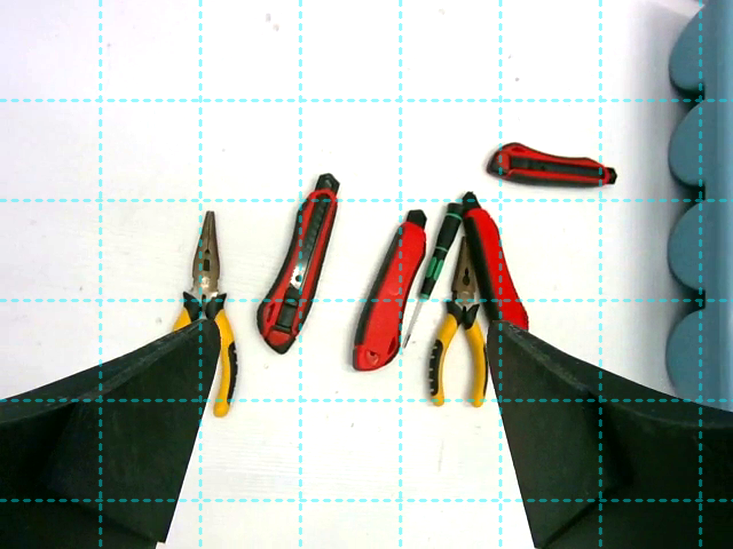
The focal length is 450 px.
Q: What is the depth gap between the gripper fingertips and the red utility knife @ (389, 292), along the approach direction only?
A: 156 millimetres
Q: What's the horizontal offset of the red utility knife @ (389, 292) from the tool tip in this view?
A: right by 24 millimetres
